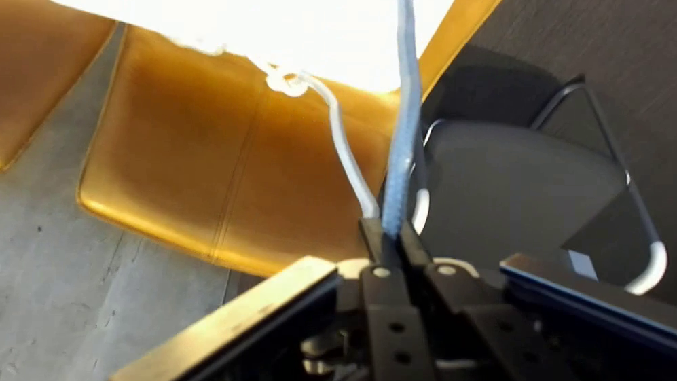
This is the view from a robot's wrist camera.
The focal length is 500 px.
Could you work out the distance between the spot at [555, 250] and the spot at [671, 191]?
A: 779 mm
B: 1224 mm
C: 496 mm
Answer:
A: 779 mm
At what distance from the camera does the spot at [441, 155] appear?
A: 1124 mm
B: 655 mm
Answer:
A: 1124 mm
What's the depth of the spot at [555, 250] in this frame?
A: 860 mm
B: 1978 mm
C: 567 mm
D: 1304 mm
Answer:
D: 1304 mm
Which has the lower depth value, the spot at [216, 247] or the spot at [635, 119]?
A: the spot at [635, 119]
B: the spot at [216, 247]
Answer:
B: the spot at [216, 247]
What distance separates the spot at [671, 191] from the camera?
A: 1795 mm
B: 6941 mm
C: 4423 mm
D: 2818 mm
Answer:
A: 1795 mm
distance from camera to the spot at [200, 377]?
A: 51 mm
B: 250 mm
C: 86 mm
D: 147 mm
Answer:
C: 86 mm
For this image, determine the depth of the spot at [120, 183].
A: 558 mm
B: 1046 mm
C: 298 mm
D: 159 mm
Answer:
A: 558 mm
